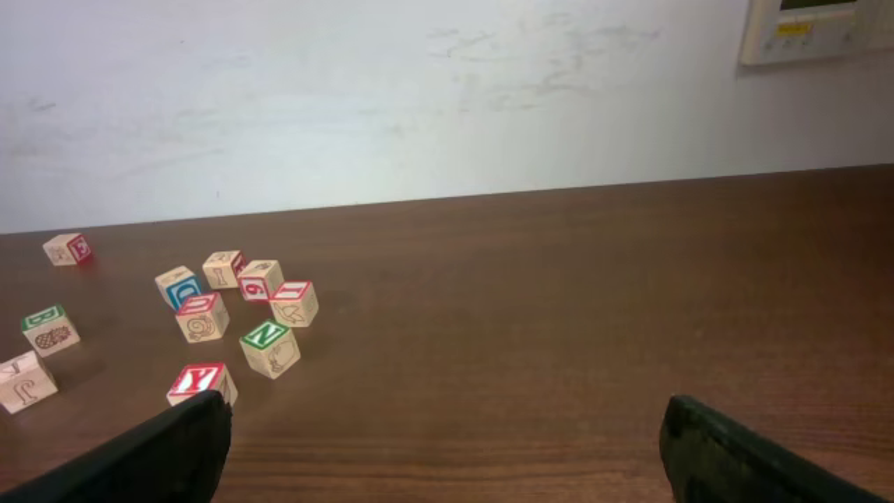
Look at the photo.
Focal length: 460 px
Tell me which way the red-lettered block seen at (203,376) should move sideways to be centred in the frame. right
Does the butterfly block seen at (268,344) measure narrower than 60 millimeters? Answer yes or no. yes
